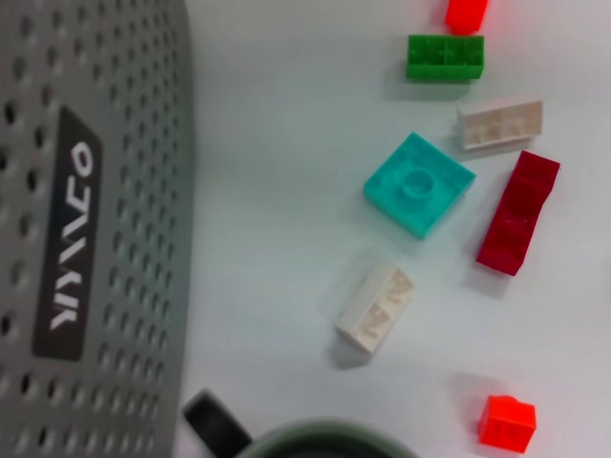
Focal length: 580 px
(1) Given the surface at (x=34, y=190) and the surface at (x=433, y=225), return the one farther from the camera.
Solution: That would be the surface at (x=433, y=225).
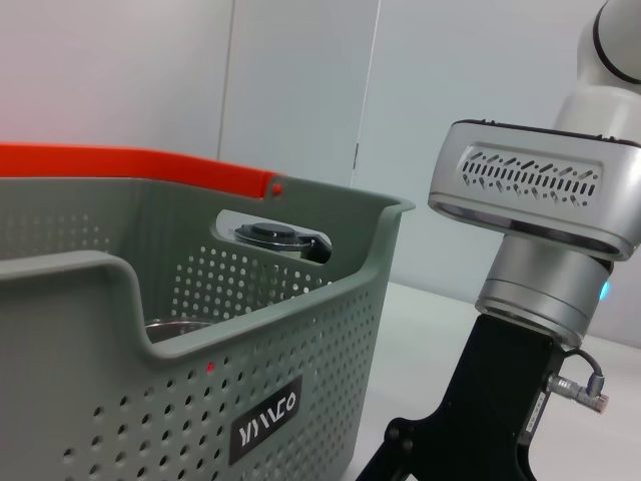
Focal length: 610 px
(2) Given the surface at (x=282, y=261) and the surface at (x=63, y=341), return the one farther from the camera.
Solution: That would be the surface at (x=282, y=261).
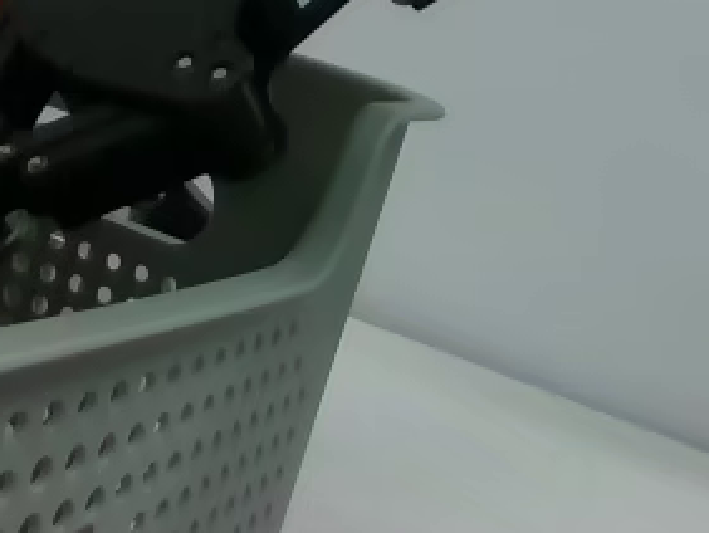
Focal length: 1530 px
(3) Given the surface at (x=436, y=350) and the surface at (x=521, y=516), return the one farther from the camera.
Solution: That would be the surface at (x=436, y=350).
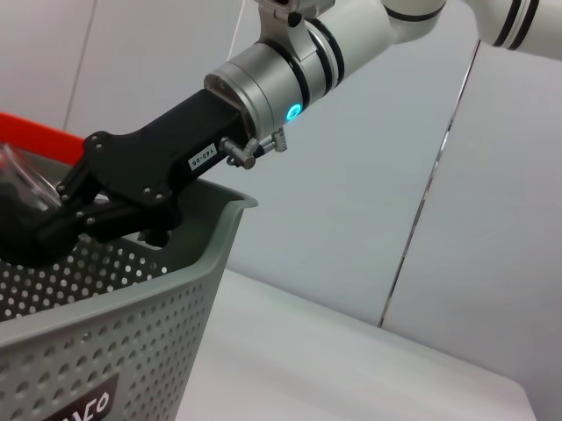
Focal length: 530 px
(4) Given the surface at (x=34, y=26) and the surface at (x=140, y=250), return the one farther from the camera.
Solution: That would be the surface at (x=34, y=26).
